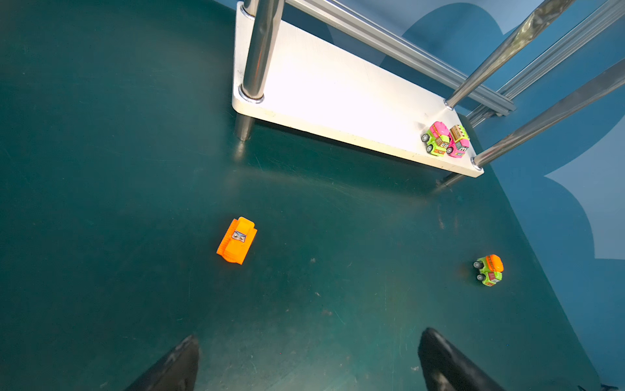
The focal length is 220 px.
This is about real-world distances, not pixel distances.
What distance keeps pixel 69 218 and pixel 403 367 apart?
1.275ft

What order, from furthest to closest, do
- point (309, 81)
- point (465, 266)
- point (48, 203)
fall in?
point (465, 266) → point (309, 81) → point (48, 203)

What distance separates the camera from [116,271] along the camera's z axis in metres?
0.195

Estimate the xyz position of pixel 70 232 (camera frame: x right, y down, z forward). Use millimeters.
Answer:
(-208, 13, 191)

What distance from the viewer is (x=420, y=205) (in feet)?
1.391

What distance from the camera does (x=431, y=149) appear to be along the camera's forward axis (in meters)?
0.376

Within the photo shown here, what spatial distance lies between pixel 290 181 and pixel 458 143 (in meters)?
0.319

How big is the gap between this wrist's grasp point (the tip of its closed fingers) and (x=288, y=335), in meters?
0.159

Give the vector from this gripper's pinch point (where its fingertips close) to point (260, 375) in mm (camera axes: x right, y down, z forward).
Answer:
(-45, 92, 117)

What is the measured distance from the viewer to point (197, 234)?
0.234 meters

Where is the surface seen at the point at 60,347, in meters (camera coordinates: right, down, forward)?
(-0.187, 0.092, 0.164)

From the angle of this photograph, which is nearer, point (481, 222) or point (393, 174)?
point (393, 174)

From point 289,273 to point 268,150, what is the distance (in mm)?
167

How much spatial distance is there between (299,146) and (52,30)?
1.023ft

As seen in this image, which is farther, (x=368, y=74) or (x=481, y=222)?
(x=481, y=222)

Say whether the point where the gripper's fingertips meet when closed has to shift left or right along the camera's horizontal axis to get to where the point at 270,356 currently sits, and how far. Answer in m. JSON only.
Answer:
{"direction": "left", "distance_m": 0.037}

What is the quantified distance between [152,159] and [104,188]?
51mm

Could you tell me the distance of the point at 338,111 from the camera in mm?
317

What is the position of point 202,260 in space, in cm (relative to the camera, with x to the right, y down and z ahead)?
(-10.9, 4.4, 22.8)

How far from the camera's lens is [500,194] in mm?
606

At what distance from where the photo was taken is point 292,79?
0.301m

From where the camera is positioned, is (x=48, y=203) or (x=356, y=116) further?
(x=356, y=116)

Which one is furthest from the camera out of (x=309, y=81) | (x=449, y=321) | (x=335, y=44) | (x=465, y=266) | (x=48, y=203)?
(x=335, y=44)

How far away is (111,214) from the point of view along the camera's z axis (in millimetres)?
209

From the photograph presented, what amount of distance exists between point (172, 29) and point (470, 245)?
0.635m

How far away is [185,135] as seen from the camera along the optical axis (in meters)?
0.272

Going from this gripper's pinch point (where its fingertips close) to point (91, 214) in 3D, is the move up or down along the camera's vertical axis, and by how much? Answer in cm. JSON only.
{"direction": "up", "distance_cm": 5.3}
